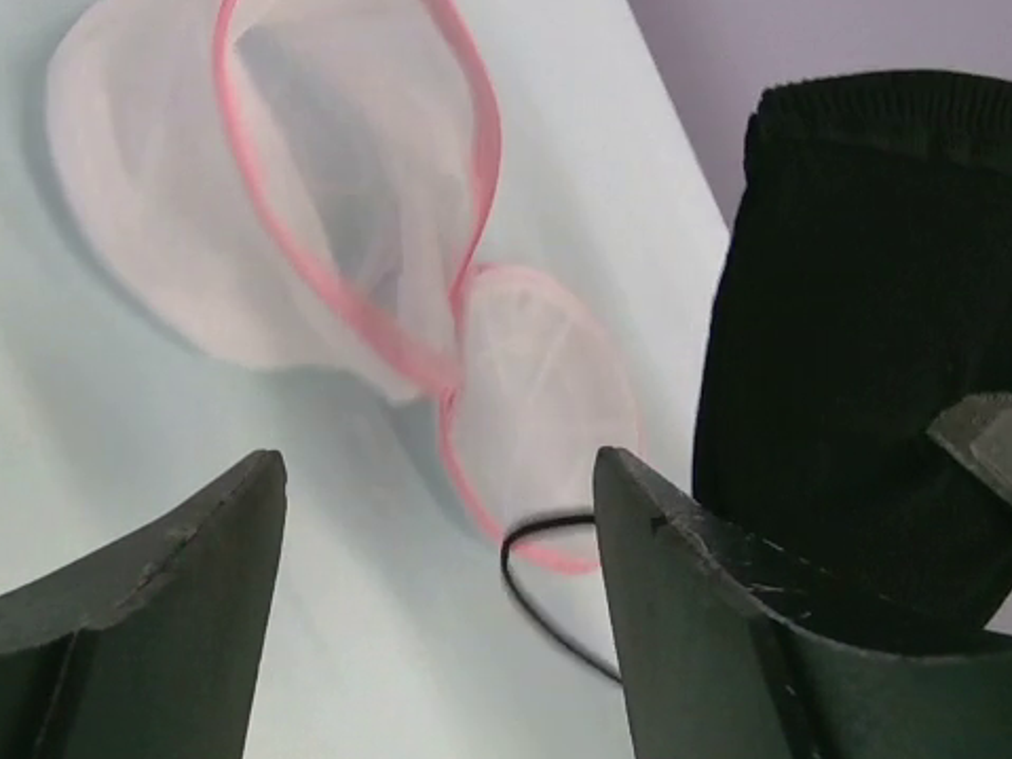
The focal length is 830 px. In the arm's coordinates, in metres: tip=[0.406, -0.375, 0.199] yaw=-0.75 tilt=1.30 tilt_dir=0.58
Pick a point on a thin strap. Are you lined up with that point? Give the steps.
Thin strap: pixel (556, 635)
Spot straight below the gripper: (101, 546)
Offset right in the image ≈ 0.223 m
Offset up in the image ≈ -0.028 m
Image right, in the arm's axes = (cos(yaw), sin(yaw)) = (cos(-0.75), sin(-0.75)) = (0.732, -0.682)
Image up, in the arm's axes = (-sin(yaw), cos(yaw)) = (0.682, 0.732)
Move = offset right · image right + offset up · image up = 0.223 · (0.732, -0.682) + (-0.028) · (0.682, 0.732) = (0.144, -0.173) m
New position = tip + move = (0.406, -0.375) + (0.144, -0.173) = (0.550, -0.548) m
Length of the move = √(0.144² + (-0.173)²) = 0.225 m
Lined up (within 0.02 m)? 0.225 ≥ 0.02, so no
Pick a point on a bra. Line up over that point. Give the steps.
Bra: pixel (155, 184)
Spot straight below the gripper: (101, 546)
Offset right in the image ≈ 0.002 m
Offset up in the image ≈ 0.136 m
Image right, in the arm's axes = (cos(yaw), sin(yaw)) = (cos(-0.75), sin(-0.75)) = (0.732, -0.682)
Image up, in the arm's axes = (-sin(yaw), cos(yaw)) = (0.682, 0.732)
Move = offset right · image right + offset up · image up = 0.002 · (0.732, -0.682) + 0.136 · (0.682, 0.732) = (0.094, 0.098) m
New position = tip + move = (0.406, -0.375) + (0.094, 0.098) = (0.500, -0.277) m
Length of the move = √(0.094² + 0.098²) = 0.136 m
Lined up before moving (within 0.02 m)? 0.136 ≥ 0.02, so no
